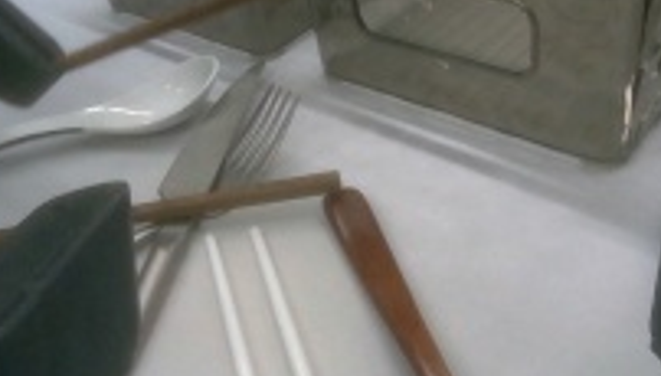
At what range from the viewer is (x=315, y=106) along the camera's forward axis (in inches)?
12.84

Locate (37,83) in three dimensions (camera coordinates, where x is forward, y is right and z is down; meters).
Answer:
(0.266, -0.110, -0.039)

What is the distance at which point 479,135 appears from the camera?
11.44 inches

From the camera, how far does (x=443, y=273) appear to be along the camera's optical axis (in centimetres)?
23.9

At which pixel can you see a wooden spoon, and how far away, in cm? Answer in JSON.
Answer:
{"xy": [423, 354], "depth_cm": 20.4}

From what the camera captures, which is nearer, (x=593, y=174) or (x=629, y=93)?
(x=629, y=93)

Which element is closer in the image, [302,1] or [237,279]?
[237,279]

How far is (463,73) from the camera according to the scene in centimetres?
28.0

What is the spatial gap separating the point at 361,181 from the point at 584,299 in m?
0.097

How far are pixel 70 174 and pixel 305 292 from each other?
13.7 centimetres

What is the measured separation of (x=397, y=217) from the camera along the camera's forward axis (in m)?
0.263

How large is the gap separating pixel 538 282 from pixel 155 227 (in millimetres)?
142

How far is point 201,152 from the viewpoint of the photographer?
30.1cm

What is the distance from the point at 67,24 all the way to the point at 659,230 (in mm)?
360

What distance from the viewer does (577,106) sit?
25.1cm

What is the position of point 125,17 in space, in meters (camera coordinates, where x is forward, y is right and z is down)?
(0.432, -0.125, -0.104)

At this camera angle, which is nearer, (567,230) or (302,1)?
(567,230)

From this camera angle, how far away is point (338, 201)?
26.2 centimetres

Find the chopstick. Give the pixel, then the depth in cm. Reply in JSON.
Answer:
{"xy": [178, 21], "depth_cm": 27.0}
